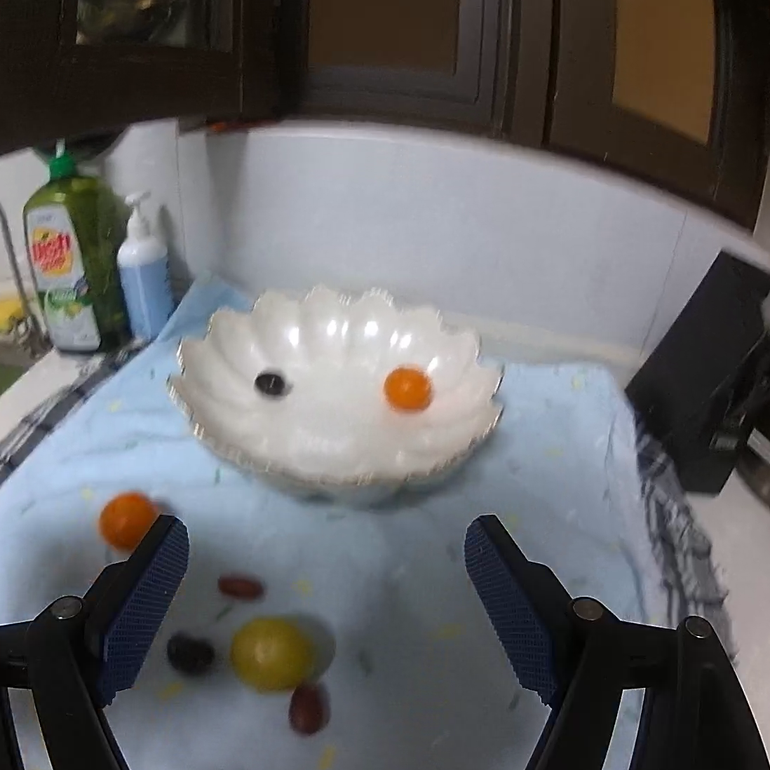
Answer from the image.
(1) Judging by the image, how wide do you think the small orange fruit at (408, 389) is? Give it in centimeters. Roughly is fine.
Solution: 4
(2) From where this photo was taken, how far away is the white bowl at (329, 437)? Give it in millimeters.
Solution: 376
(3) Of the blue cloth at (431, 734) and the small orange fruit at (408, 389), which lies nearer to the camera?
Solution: blue cloth
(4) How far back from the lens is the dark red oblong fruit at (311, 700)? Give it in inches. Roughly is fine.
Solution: 8
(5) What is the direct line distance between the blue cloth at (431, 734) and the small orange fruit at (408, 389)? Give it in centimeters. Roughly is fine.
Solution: 28
